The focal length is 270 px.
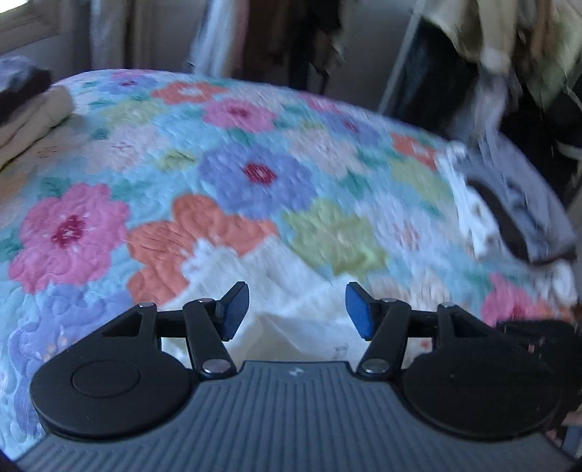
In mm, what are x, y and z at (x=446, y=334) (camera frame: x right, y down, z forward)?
(47, 33, 69)

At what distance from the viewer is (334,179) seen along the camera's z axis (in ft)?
1.408

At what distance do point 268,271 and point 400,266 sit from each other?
0.557 feet

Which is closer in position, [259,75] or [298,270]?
[298,270]

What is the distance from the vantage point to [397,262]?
12.92 inches

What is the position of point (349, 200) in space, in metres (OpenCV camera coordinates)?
(0.082, -0.040, 0.396)

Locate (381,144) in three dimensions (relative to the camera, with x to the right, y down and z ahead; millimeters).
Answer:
(210, -199, 606)

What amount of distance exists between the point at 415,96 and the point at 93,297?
115.3 centimetres

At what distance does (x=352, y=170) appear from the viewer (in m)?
0.467

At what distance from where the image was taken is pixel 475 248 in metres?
0.345

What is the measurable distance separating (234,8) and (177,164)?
2.323 feet

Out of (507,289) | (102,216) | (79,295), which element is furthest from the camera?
(507,289)

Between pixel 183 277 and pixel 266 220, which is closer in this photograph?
pixel 183 277

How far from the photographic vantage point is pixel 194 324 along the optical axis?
8.0 cm

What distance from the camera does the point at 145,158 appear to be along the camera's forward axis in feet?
1.152

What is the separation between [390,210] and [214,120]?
360 millimetres

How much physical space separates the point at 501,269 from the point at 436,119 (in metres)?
0.871

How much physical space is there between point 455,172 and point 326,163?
0.259 metres

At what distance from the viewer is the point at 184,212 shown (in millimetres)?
296

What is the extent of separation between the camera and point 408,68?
2.933ft

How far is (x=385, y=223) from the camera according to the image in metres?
0.381

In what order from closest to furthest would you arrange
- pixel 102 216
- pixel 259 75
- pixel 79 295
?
1. pixel 79 295
2. pixel 102 216
3. pixel 259 75

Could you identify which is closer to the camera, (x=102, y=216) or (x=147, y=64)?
(x=102, y=216)
